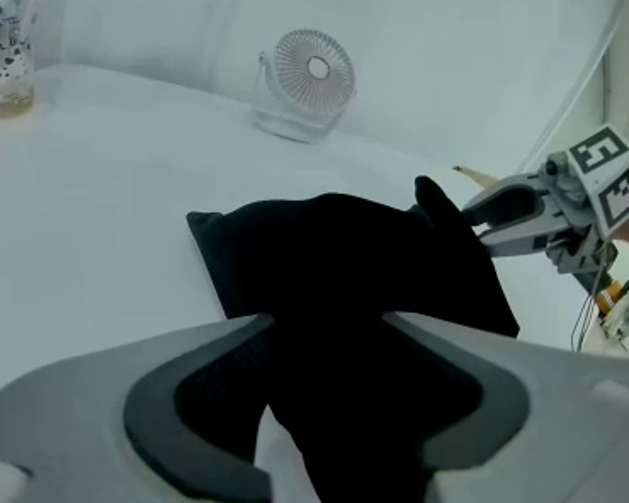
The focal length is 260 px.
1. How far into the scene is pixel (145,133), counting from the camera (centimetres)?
About 25.9 cm
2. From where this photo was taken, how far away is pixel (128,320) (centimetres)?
About 14.6 cm
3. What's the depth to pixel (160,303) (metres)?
About 0.163 m
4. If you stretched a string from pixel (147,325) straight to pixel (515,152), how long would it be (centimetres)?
About 180.2 cm
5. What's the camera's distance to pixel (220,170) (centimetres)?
About 27.6 cm
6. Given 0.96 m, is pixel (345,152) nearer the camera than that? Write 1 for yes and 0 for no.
1
